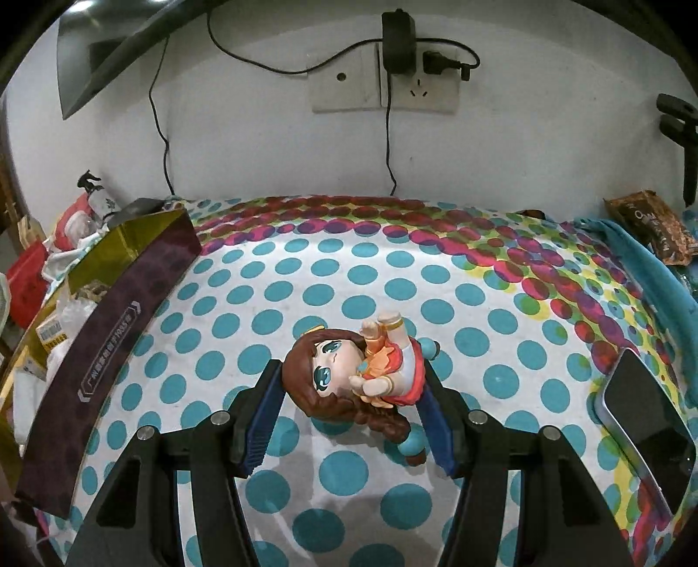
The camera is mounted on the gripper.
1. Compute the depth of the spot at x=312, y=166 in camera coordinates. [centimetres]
32.4 centimetres.
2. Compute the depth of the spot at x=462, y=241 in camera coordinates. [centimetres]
24.3 centimetres.
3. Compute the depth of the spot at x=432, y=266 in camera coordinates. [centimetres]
21.8 centimetres.
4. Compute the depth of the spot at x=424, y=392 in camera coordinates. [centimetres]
9.7 centimetres.
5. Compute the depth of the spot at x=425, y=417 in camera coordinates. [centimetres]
9.2 centimetres.
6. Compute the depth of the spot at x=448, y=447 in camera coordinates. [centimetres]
6.6 centimetres.
